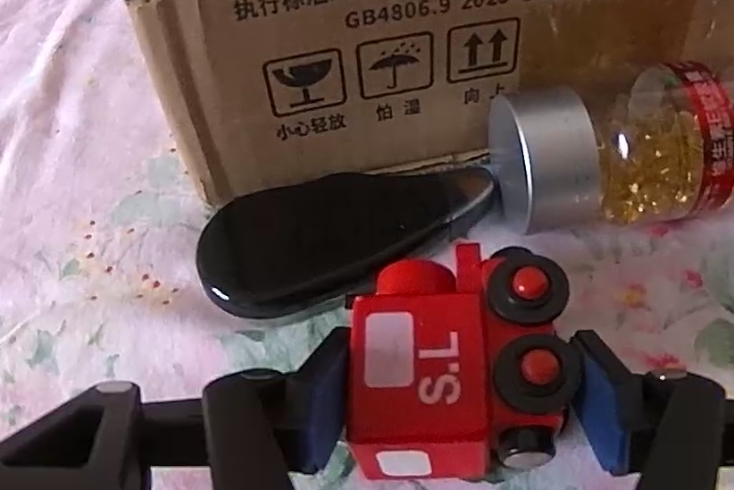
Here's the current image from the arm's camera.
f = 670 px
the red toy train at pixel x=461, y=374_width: 4.7 cm
